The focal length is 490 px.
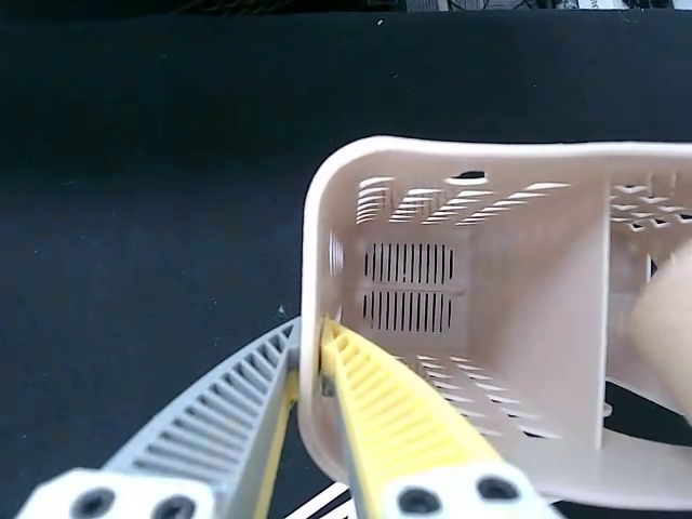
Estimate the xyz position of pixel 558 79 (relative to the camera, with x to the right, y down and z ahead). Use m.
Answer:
(0.116, -0.090, 0.256)

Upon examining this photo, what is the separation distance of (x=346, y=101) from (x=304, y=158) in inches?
1.48

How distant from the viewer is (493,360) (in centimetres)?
20.4

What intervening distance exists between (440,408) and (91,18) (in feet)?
0.909

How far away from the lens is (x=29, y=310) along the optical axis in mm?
245

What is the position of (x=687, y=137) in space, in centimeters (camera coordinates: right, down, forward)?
(17.8, -5.8, 24.8)

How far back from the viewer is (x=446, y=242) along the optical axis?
9.21 inches

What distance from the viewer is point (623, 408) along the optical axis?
23.7cm

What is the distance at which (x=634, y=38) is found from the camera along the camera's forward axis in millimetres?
256

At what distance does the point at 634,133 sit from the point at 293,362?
0.227m

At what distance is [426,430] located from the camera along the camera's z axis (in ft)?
0.287

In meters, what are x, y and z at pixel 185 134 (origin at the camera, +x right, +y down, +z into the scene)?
(-0.077, -0.062, 0.256)

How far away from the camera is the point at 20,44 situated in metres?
0.264

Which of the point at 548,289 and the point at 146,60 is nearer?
the point at 548,289

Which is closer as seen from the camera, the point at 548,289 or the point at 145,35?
the point at 548,289

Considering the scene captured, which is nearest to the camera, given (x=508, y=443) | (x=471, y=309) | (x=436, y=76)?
(x=508, y=443)

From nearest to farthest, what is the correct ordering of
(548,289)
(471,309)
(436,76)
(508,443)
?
1. (508,443)
2. (548,289)
3. (471,309)
4. (436,76)

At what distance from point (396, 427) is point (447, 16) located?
0.773 ft

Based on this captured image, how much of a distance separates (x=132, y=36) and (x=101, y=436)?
0.205 metres

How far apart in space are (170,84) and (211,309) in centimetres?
12.0

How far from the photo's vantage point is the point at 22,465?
0.235 metres

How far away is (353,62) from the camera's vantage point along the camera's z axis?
25.9 cm
